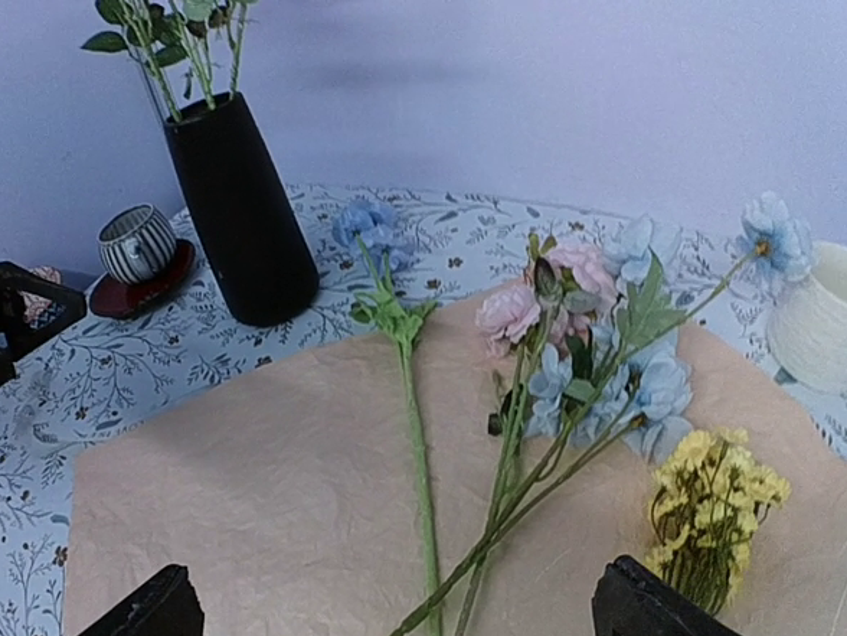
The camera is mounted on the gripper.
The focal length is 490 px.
Suppose the picture is rotated 180 degrees. Which side of the gripper would the pale blue bloom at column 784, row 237 then be on, left or right?
Left.
Sorting objects by depth in ascending order, with depth measured from the camera, which comes first, the pale blue bloom or the vase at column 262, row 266?
The pale blue bloom.
Stretching a string straight from the camera to each, which of the pale blue bloom or the vase needs more string?
The vase.
Which way, right or left, would the pale blue bloom travel in the picture if someone kicked it straight at the vase?
Left.
Suppose the image is cut in two down the middle and only the right piece is saved. Is the vase in the saved piece?
No.
